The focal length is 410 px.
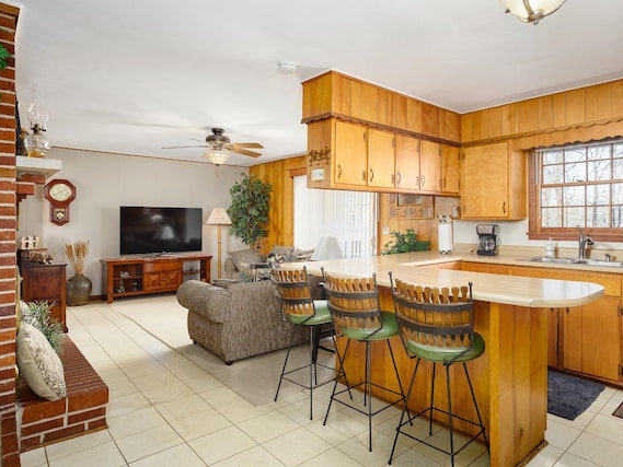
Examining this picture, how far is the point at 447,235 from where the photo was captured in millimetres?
4610

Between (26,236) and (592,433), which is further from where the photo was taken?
(26,236)

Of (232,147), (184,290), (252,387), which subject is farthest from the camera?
(232,147)

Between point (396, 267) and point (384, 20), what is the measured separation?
1.83 metres

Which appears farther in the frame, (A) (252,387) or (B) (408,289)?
(A) (252,387)

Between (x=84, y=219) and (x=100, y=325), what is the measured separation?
244 centimetres

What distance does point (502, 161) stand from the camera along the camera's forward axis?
4.24 m

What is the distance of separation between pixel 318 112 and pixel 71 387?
2.63m

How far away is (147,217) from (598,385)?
6817 mm

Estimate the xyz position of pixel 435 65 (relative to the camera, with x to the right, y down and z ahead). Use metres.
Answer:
(0.96, -1.30, 3.14)

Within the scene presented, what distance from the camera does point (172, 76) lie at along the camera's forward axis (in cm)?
343

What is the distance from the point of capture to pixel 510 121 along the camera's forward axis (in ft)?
13.6

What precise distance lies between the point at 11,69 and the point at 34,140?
50cm

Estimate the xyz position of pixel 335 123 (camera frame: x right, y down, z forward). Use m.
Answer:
(0.20, -0.90, 3.32)

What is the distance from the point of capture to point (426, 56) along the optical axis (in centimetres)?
297

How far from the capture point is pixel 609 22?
2.45 m

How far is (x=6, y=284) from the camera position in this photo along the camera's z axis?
2217 mm

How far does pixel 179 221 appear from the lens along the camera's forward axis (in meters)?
7.70

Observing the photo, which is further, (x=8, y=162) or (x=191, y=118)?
(x=191, y=118)

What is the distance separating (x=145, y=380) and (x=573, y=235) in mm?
4186

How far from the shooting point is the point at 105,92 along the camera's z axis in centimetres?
385

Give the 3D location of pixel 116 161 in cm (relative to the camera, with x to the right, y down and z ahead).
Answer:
(-339, -126, 718)

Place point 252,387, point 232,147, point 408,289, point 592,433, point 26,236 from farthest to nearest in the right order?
point 26,236
point 232,147
point 252,387
point 592,433
point 408,289
